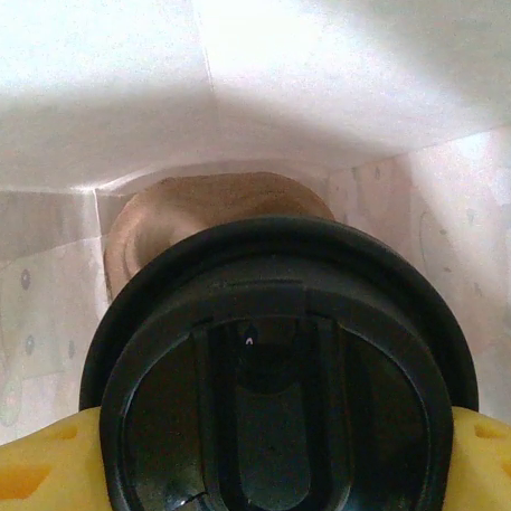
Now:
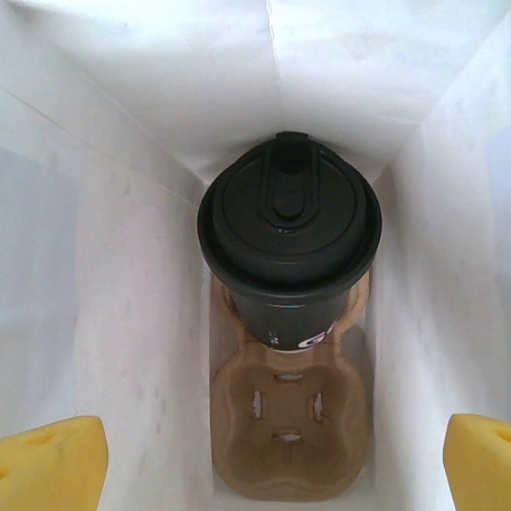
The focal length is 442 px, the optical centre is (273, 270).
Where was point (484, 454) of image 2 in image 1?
on the gripper
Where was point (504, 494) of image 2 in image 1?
on the gripper
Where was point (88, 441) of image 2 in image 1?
on the gripper
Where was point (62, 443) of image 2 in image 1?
on the gripper
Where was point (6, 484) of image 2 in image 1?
on the gripper
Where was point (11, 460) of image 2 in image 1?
on the gripper
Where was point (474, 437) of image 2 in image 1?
on the gripper
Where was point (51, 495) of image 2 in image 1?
on the gripper
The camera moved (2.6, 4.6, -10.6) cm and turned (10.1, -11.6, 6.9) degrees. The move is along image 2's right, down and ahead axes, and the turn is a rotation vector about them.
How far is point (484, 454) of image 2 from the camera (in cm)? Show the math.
In image 1: it moves with the camera, so can't triangulate
Estimated depth ≈ 7.7 cm
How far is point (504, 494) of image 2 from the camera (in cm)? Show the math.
In image 1: it moves with the camera, so can't triangulate
Estimated depth ≈ 7.1 cm
